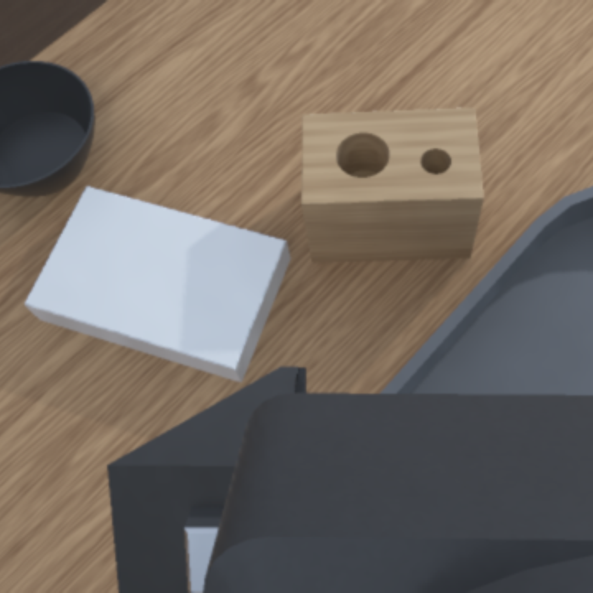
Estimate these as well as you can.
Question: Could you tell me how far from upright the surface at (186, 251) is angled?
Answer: 90°.

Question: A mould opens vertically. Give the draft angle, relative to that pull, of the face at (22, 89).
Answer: 24°.

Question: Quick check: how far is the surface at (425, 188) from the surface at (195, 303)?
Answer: 13 cm.

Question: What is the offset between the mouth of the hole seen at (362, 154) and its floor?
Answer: 3 cm.

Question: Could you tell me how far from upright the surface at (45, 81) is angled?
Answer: 22°.

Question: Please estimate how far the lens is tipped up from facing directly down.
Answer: 25°.

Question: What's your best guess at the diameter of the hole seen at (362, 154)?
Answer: 3 cm.

